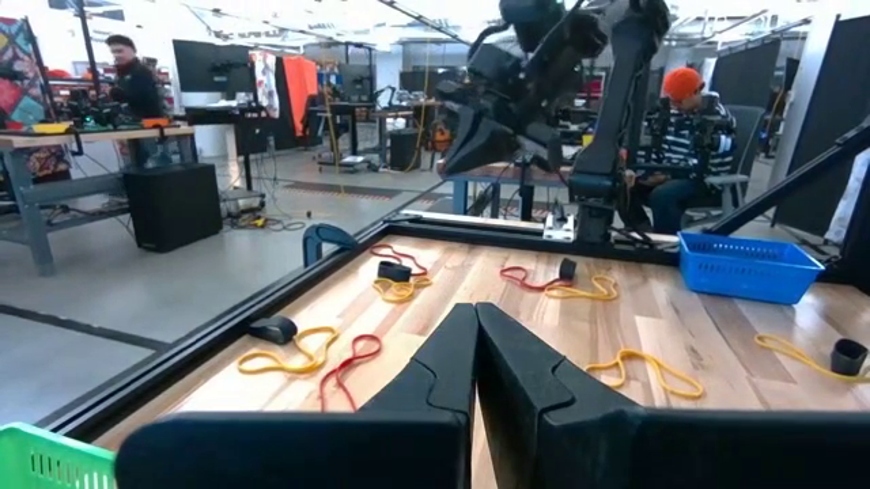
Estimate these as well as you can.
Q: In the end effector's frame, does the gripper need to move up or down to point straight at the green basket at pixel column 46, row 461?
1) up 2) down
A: 2
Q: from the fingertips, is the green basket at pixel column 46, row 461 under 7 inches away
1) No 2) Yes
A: 1
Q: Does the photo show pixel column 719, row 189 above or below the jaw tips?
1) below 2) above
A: 2
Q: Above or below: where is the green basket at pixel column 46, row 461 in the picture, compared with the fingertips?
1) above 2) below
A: 2
